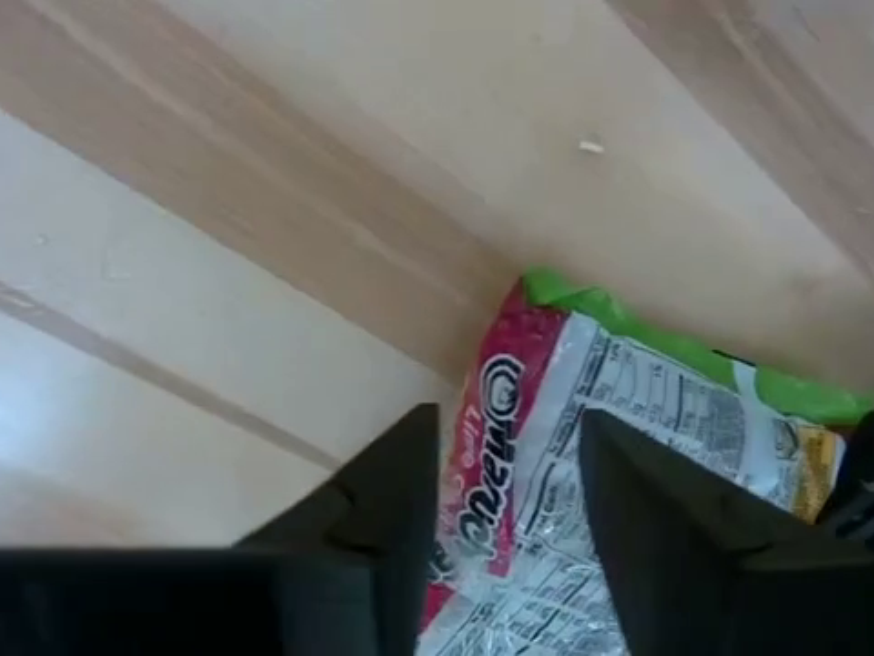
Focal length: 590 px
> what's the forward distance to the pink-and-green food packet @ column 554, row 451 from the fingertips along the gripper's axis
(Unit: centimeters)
~1.6 cm
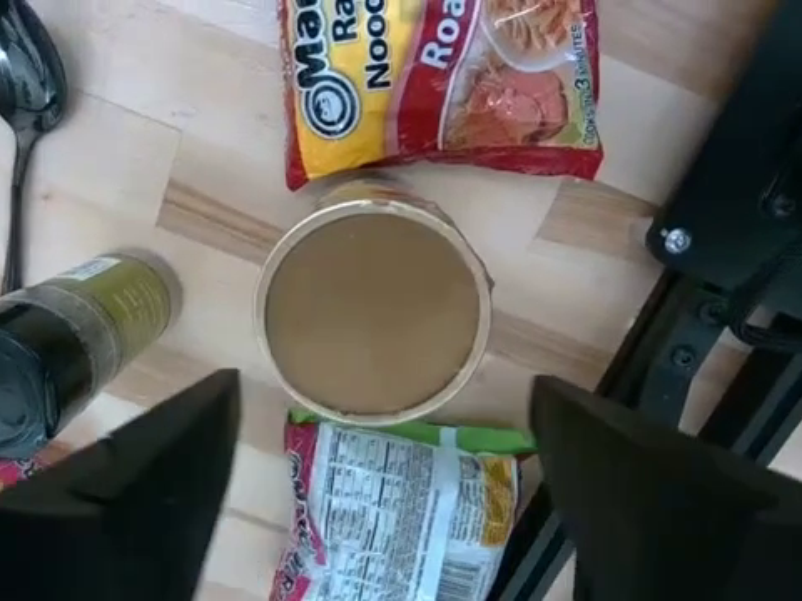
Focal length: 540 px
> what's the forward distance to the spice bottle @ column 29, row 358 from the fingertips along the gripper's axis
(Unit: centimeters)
~3.8 cm
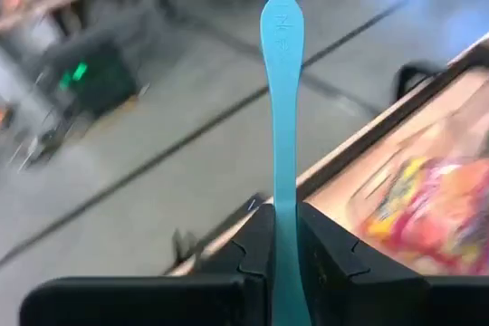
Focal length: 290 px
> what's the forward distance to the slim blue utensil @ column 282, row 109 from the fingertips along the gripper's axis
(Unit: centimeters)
~1.6 cm
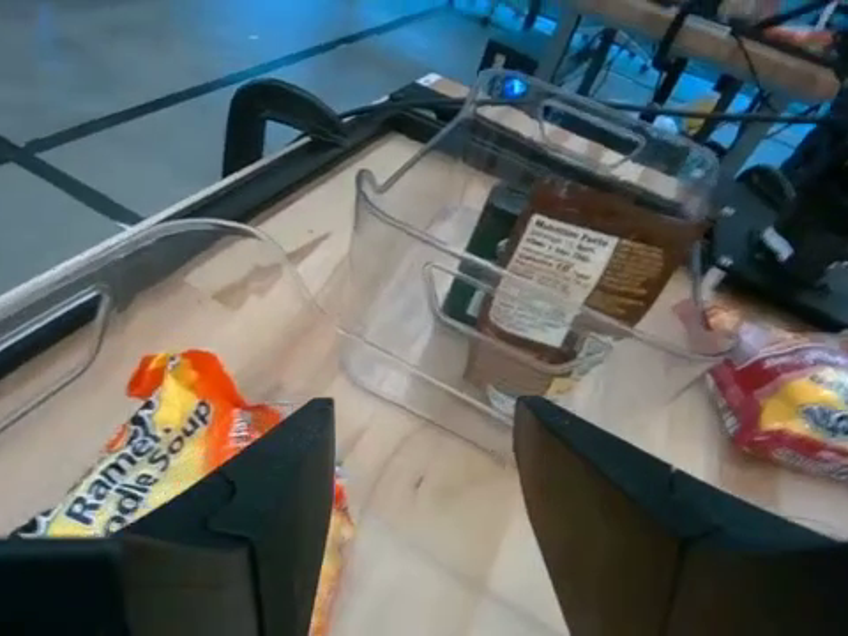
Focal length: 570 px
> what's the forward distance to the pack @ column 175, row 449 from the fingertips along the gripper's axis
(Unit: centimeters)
~6.6 cm
